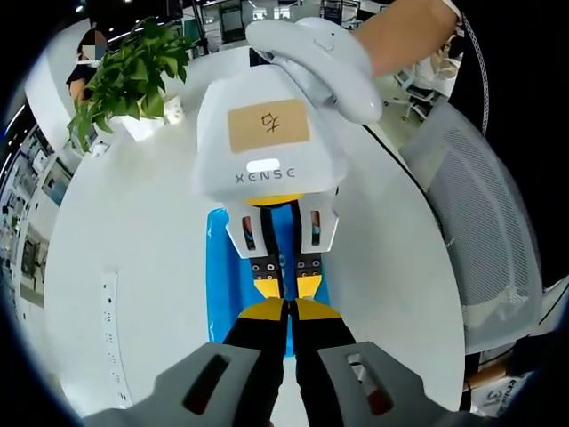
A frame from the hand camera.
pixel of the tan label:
x=268, y=124
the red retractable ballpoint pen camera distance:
not visible
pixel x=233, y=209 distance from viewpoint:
13 cm
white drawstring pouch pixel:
white drawstring pouch not found
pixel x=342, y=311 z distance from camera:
20 cm
